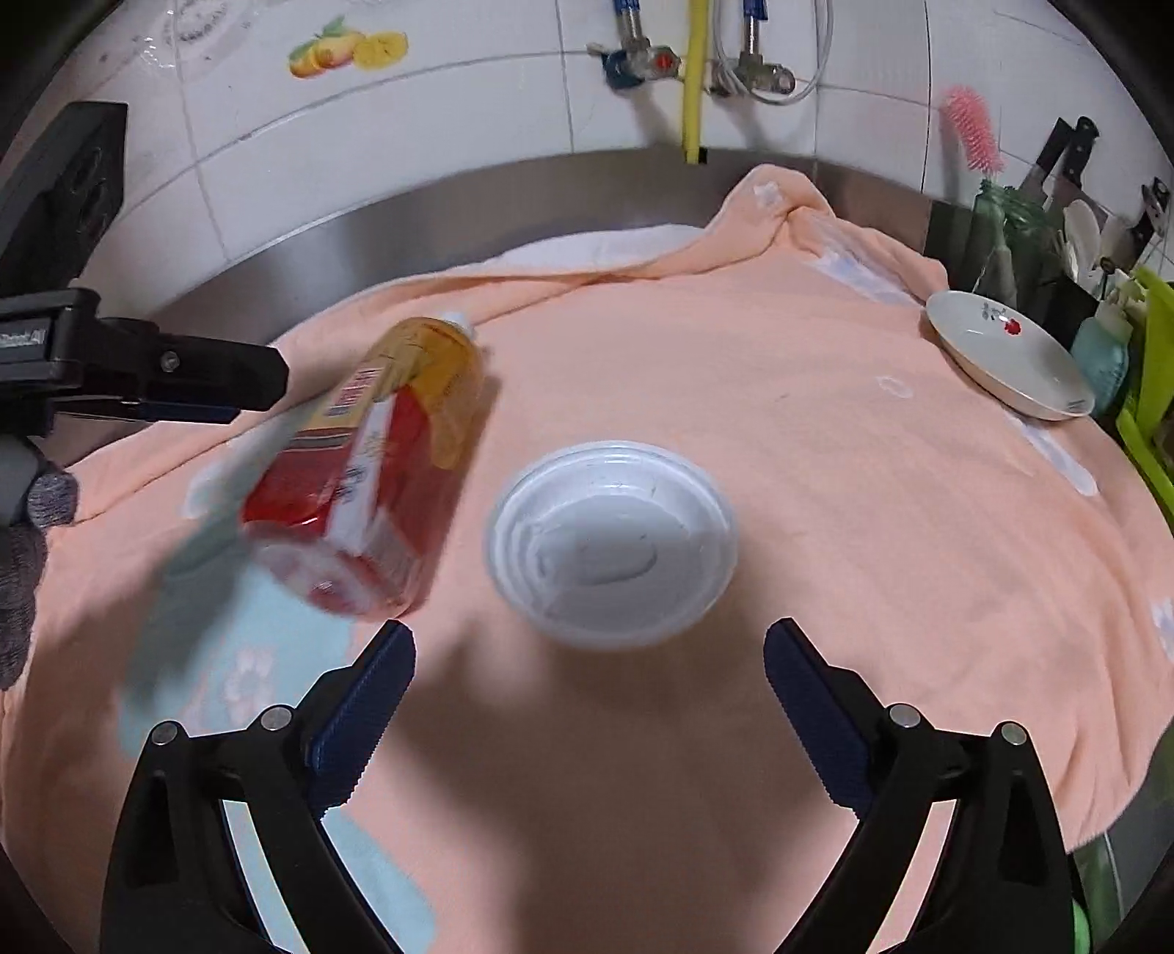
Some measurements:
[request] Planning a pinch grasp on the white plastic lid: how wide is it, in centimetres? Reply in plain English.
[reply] Looks like 9.9 cm.
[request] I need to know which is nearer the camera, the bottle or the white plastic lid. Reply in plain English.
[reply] That would be the bottle.
